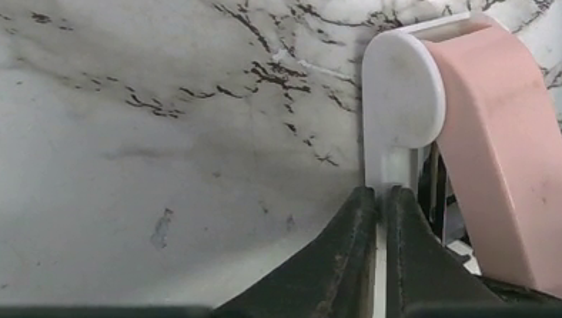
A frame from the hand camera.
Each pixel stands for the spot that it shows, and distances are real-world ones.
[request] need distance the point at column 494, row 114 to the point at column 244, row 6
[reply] 5.4 cm.
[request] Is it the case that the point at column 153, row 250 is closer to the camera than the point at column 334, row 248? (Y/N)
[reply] N.
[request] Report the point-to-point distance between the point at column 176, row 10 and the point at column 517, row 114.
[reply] 6.9 cm.
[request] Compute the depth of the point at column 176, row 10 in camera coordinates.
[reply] 12.2 cm.
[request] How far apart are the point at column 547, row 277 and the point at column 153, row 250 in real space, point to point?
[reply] 8.2 cm.
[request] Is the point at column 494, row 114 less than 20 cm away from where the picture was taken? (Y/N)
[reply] Y.
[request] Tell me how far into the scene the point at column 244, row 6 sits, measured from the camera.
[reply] 12.6 cm.
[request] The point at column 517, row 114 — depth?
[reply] 11.6 cm.
